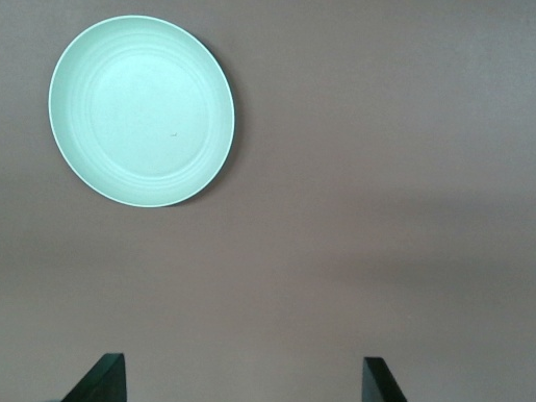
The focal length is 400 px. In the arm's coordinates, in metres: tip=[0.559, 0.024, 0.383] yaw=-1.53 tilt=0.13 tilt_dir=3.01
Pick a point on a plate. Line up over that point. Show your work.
Plate: pixel (141, 103)
Going straight down, the gripper lands at: (269, 193)
Offset right in the image ≈ -0.159 m
Offset up in the image ≈ 0.115 m
Image right, in the arm's axes = (cos(yaw), sin(yaw)) = (cos(-1.53), sin(-1.53)) = (0.041, -0.999)
Image up, in the arm's axes = (-sin(yaw), cos(yaw)) = (0.999, 0.041)
Move = offset right × image right + offset up × image up = -0.159 × (0.041, -0.999) + 0.115 × (0.999, 0.041) = (0.108, 0.164) m
New position = tip + move = (0.559, 0.024) + (0.108, 0.164) = (0.667, 0.188) m
Distance to move = √(0.108² + 0.164²) = 0.196 m
Already lined up (within 0.02 m)? 0.196 ≥ 0.02, so no
